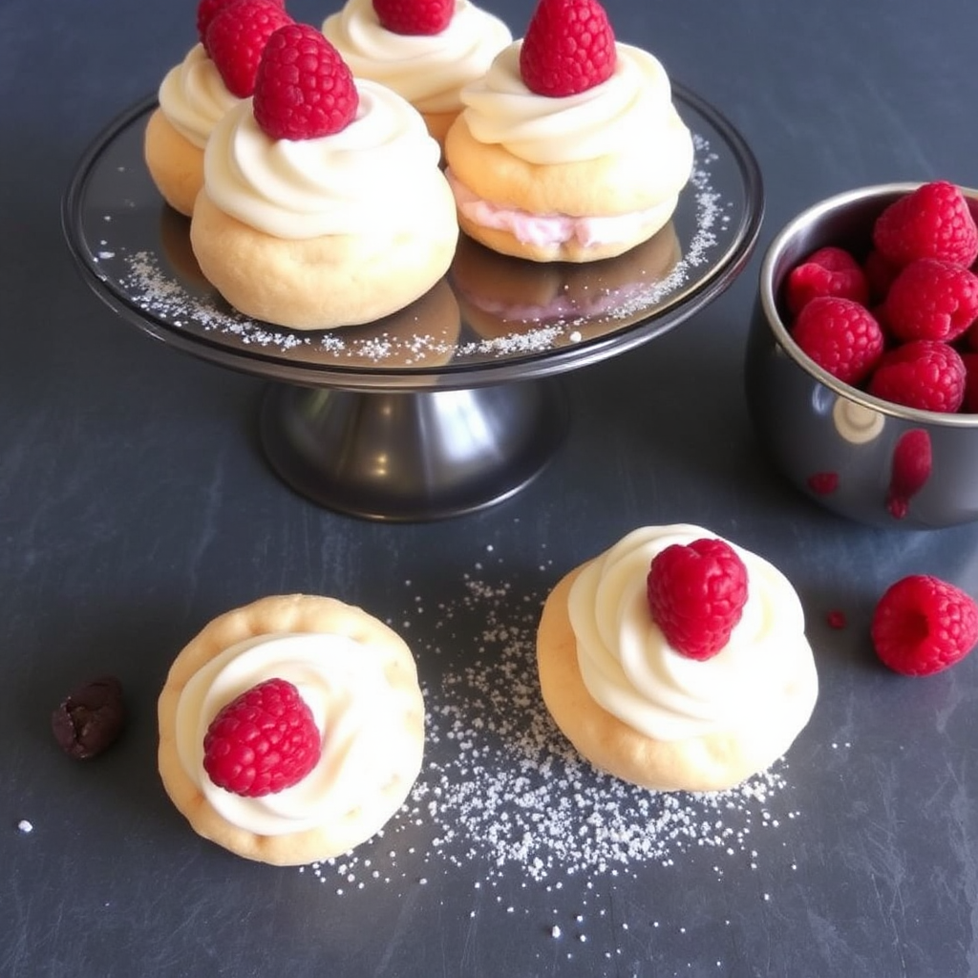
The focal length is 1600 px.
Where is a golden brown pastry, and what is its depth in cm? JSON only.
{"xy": [668, 685], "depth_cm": 34.9}
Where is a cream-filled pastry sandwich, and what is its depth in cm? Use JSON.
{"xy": [320, 195], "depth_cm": 35.2}
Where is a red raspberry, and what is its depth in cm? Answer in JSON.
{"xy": [262, 740], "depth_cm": 33.1}
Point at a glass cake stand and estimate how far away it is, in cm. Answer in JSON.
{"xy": [435, 354], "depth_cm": 36.0}
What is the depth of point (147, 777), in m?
0.381
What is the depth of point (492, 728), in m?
0.392
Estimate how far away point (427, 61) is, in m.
0.403
